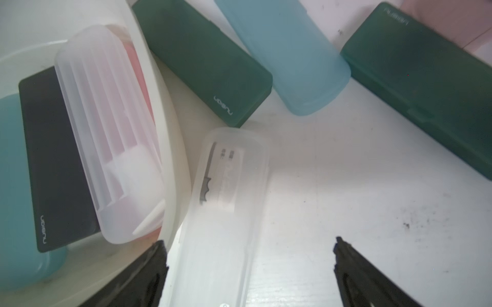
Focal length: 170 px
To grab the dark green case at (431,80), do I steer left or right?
Right.
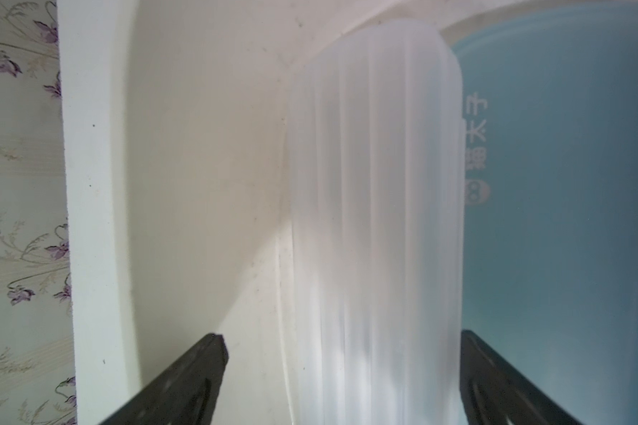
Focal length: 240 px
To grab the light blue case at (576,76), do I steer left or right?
Right.
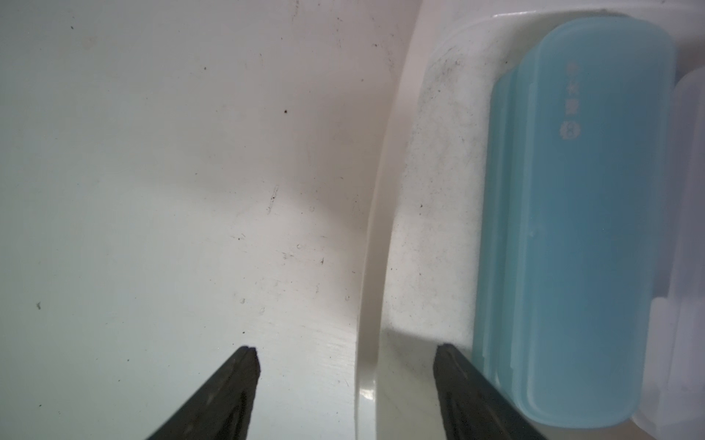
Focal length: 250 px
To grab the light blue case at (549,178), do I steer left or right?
Right.
